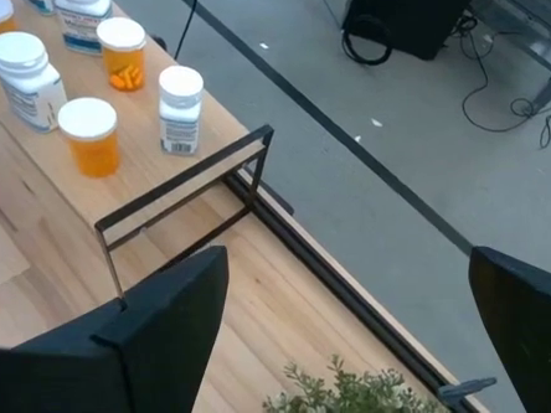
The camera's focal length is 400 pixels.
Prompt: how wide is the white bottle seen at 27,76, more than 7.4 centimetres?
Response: no

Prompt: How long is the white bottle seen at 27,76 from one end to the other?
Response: About 9.4 centimetres.

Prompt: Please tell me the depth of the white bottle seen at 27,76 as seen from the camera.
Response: About 34.7 centimetres.

